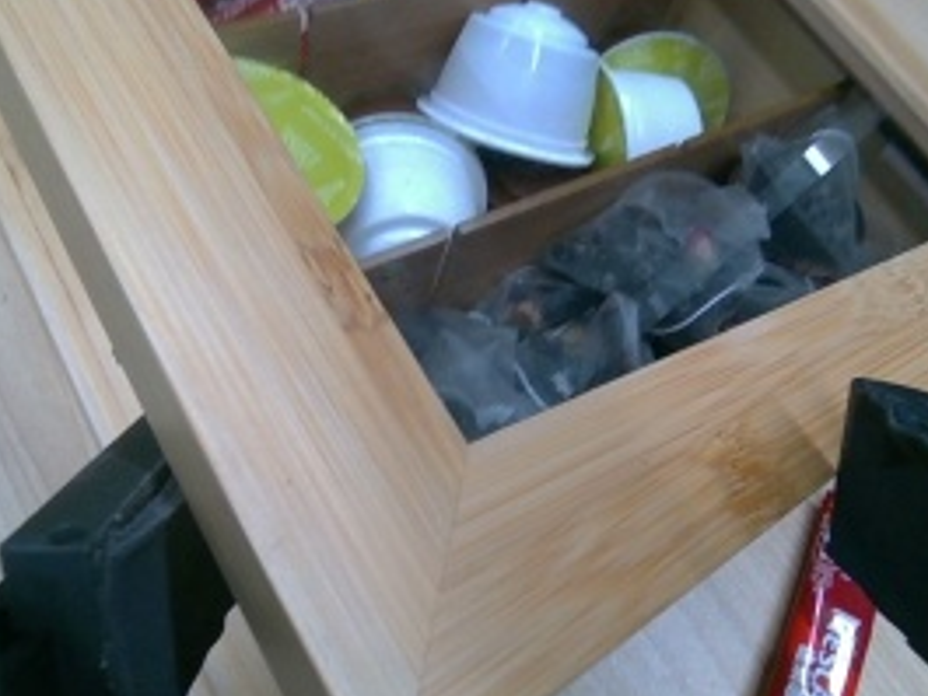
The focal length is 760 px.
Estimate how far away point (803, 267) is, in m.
0.198
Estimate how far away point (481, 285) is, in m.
0.185
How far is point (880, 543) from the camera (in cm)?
8.5
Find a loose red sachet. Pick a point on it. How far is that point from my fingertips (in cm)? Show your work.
Where the fingertips would meet: at (535, 411), depth: about 11.2 cm
Loose red sachet: at (810, 666), depth: about 20.8 cm
Ahead = object depth - fingertip depth = 20.8 - 11.2 = 9.6 cm
Right of the fingertips: about 8.3 cm
Down from the fingertips: about 7.6 cm
Distance = sqrt(ahead^2 + right^2 + down^2) = sqrt(9.6^2 + 8.3^2 + 7.6^2) = 14.8 cm
